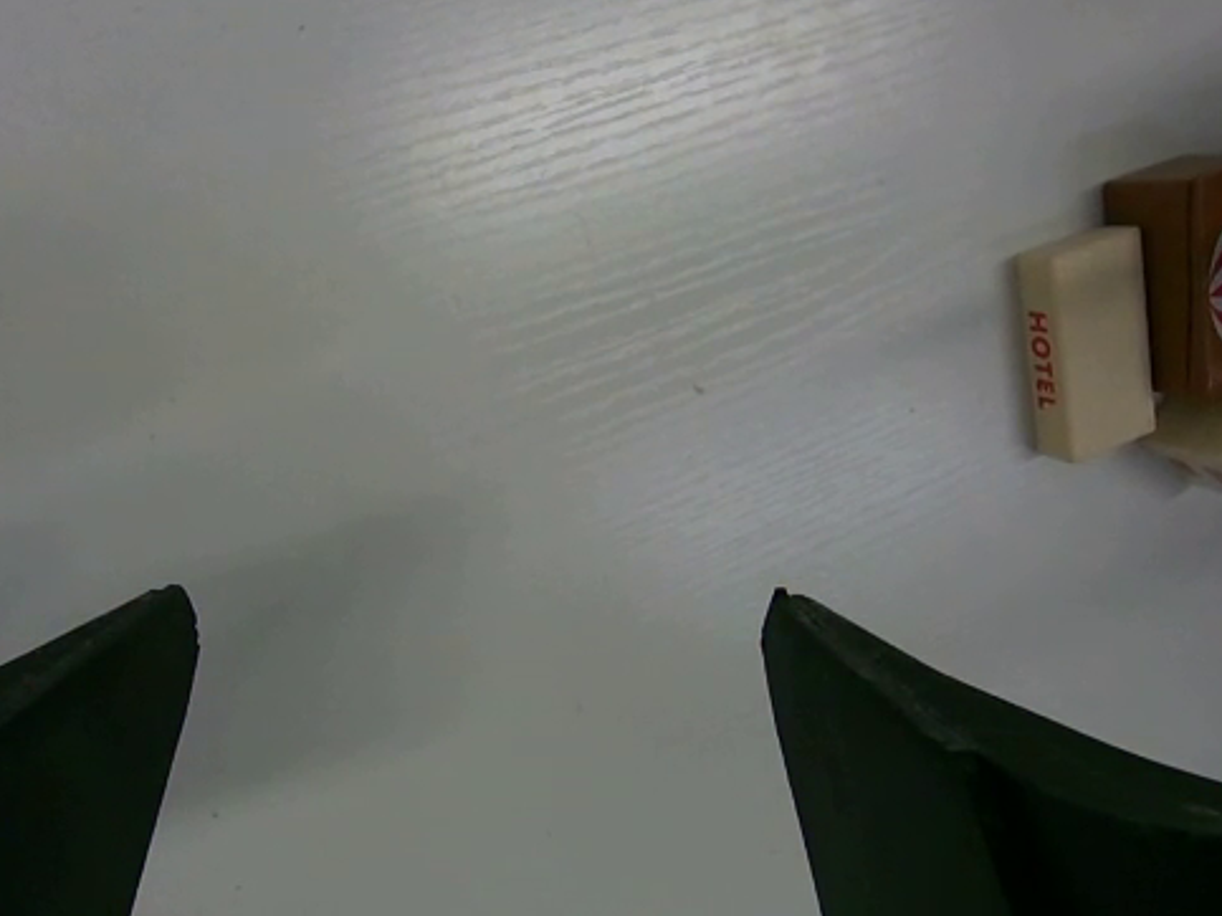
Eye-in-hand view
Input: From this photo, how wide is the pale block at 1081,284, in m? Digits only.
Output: 0.03
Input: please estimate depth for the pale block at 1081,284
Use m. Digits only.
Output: 0.26
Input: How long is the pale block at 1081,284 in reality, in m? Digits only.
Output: 0.06
